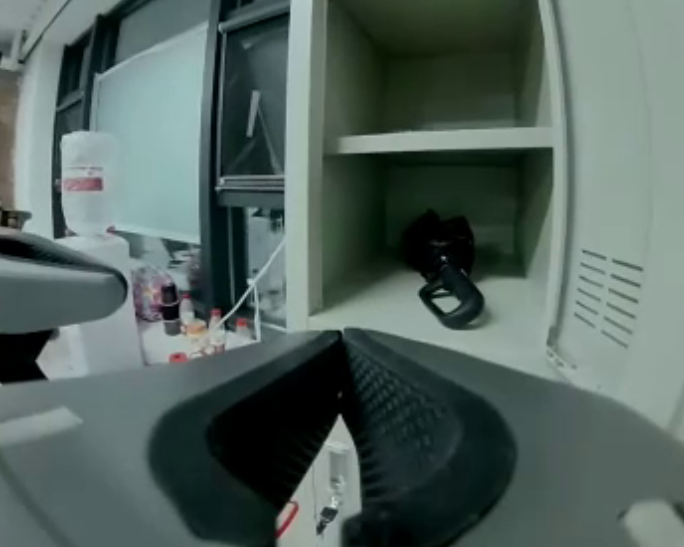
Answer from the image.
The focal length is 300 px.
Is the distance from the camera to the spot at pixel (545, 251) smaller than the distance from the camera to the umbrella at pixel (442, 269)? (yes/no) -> Yes.
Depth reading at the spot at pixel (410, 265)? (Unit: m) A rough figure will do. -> 0.55
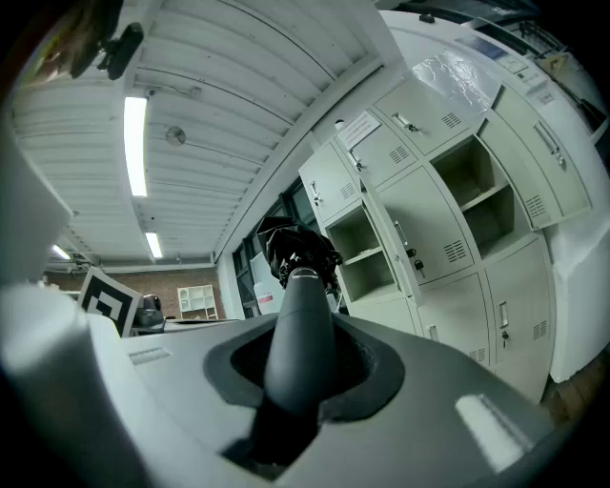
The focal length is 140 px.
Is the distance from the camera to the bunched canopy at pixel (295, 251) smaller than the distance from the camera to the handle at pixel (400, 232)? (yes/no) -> Yes.
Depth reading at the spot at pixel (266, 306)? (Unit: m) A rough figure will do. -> 1.65
